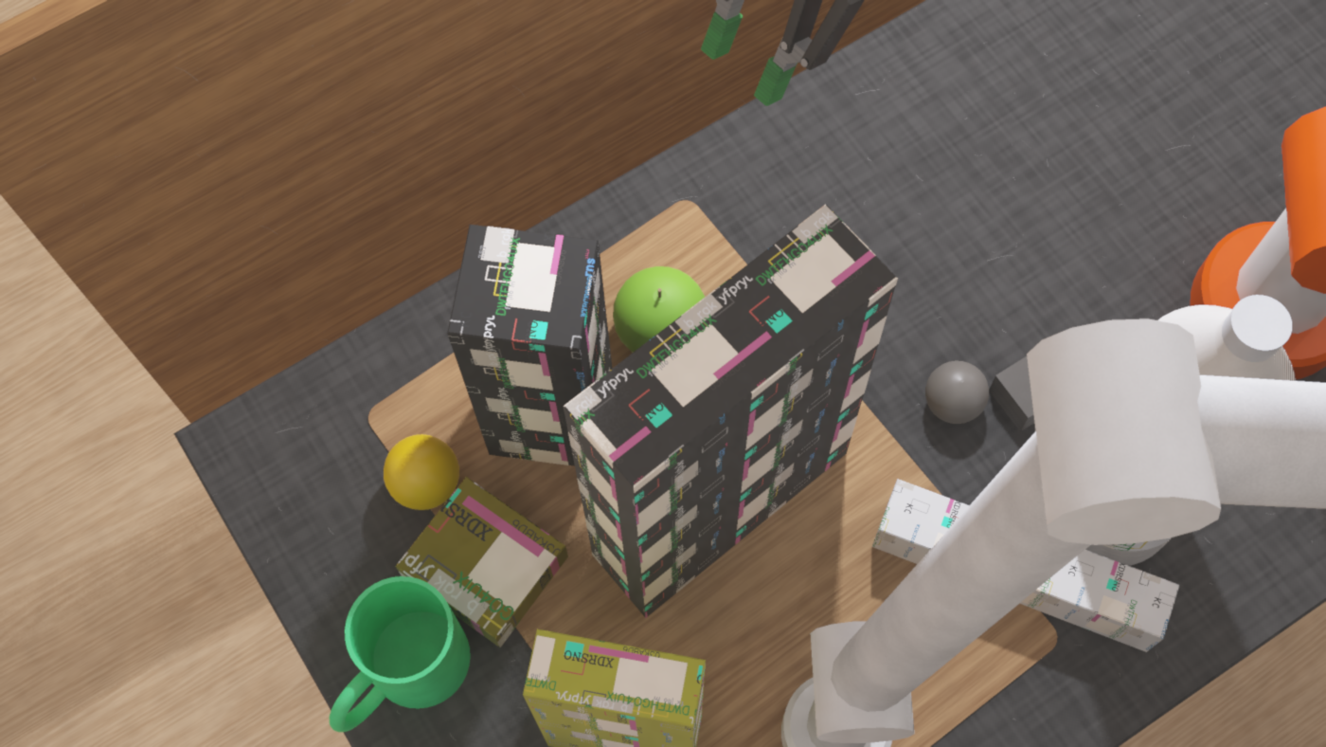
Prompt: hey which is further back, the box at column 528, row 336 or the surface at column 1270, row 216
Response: The surface at column 1270, row 216 is further.

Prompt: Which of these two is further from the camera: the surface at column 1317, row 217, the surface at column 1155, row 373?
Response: That would be the surface at column 1317, row 217.

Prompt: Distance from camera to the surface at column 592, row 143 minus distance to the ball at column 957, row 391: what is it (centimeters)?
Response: Roughly 38.4 cm.

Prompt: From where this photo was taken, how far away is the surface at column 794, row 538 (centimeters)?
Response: Roughly 109.9 cm.

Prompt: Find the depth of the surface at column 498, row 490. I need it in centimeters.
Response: It's about 111.3 cm away.

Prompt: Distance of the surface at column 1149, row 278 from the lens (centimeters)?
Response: Around 116.7 cm.

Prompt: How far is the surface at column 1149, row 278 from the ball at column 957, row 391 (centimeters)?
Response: I'd say 18.6 cm.

